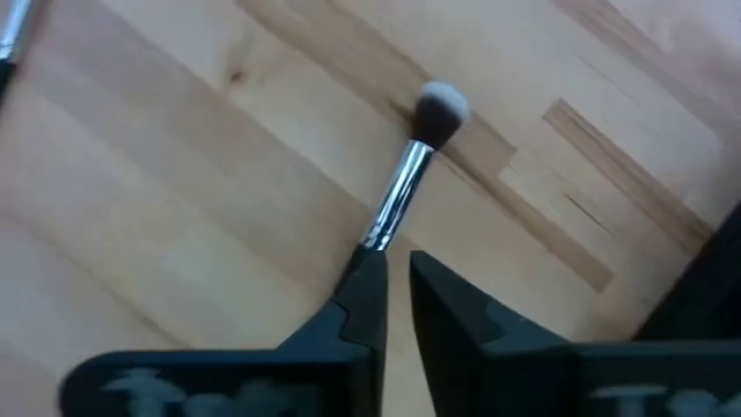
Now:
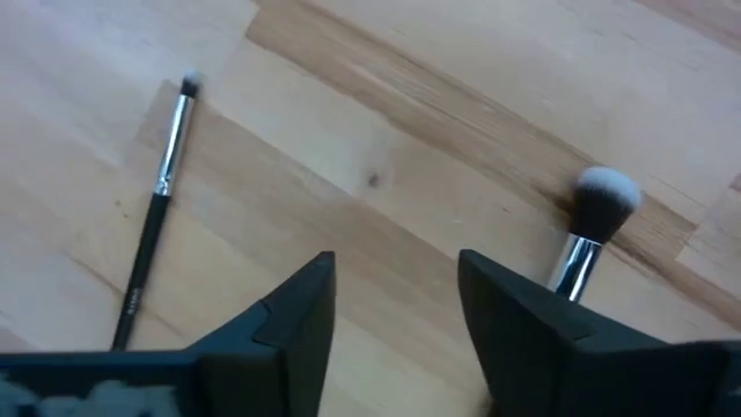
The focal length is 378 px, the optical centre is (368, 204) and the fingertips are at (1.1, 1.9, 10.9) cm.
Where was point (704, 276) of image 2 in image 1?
[520, 195]
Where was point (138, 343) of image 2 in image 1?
out of view
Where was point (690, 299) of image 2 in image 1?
[508, 213]
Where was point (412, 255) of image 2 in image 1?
[271, 155]
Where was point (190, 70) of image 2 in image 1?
out of view
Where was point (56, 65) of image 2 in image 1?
out of view
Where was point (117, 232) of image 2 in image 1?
out of view
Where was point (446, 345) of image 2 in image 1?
[298, 246]
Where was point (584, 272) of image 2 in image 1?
[416, 175]
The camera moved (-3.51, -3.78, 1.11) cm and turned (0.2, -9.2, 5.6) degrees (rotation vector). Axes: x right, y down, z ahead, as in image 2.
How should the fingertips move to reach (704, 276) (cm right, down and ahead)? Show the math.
In image 1: (520, 195)
Lens distortion: small
Corrected for the turn = (520, 195) rotated by (-0.2, 9.2, -5.6) degrees = (594, 176)
Disparity in x = 594 − 704 = -110 px
Pixels from centre = 594 − 368 = 226 px
Depth = (focal length × move right − pixels from centre × move ahead) ÷ disparity = (378 × (-3.51) − 226 × 1.11) ÷ (-110) = (-1326.78 − 250.86) ÷ (-110) = -1577.64 ÷ (-110) = 14.3 cm
Right of the camera ≈ 12.9 cm
Down from the camera ≈ 2.8 cm
Offset = (right, down, depth) − fingertips = (12.9, 2.8, 14.3) − (1.1, 1.9, 10.9) = (11.8, 0.9, 3.4) cm
Would the fingertips close on that exact spot? no
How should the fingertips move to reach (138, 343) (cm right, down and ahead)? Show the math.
In image 1: out of view, so can't triangulate
Depth by eye ≈ 16.7 cm
Right of the camera ≈ -10.3 cm
Down from the camera ≈ 6.2 cm
Offset = (right, down, depth) − fingertips = (-10.3, 6.2, 16.7) − (1.1, 1.9, 10.9) = (-11.4, 4.3, 5.8) cm
Would the fingertips close on that exact spot? no
